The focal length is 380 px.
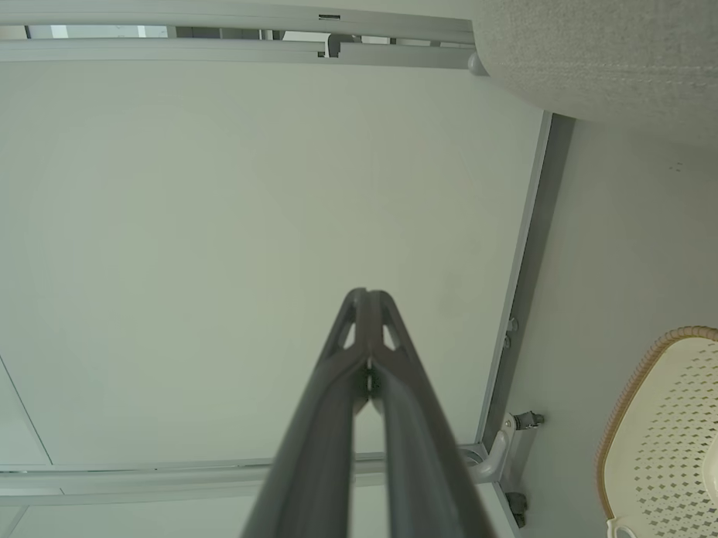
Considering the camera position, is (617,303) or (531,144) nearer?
(617,303)

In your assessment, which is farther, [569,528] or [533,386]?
[533,386]

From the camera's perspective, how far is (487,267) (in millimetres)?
834

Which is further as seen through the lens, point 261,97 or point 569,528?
point 569,528

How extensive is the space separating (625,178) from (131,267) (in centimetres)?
93.1

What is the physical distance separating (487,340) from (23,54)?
1.072 m

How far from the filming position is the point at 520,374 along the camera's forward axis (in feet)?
3.168

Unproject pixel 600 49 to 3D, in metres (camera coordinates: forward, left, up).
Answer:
(0.217, -0.142, 0.129)

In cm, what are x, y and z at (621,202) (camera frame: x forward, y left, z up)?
(62.1, -43.6, 10.9)

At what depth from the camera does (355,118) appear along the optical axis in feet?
2.261

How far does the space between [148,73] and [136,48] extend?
0.131ft

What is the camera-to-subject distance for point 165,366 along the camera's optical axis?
0.880m

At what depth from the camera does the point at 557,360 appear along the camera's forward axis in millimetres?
805

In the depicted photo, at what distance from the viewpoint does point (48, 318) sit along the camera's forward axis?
2.649ft

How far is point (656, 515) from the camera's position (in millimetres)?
444

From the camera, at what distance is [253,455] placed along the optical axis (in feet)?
3.349

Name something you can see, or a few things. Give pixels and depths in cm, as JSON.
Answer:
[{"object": "basket", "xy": [681, 425], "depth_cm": 43.5}]

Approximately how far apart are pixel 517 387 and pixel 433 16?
859 millimetres
